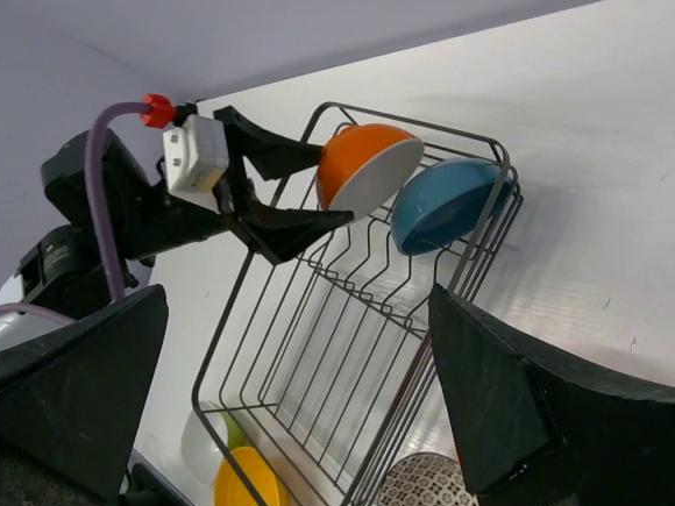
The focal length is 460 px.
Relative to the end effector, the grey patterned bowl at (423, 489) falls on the right.
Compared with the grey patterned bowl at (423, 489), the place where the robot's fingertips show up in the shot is higher.
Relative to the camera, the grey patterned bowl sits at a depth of 41.3 centimetres.
